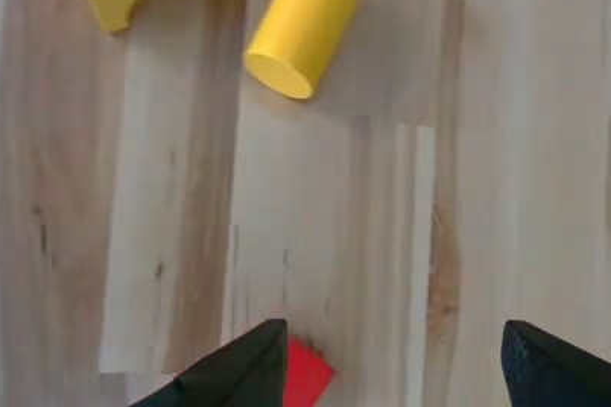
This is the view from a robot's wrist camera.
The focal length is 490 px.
Input: In this photo, which edge of the yellow cylinder at (297,40) faces toward the yellow block at (114,3): right or left?
Output: left
Input: If this photo were printed across a two-page spread, which page would the yellow block at (114,3) be on, left or right?
Output: left
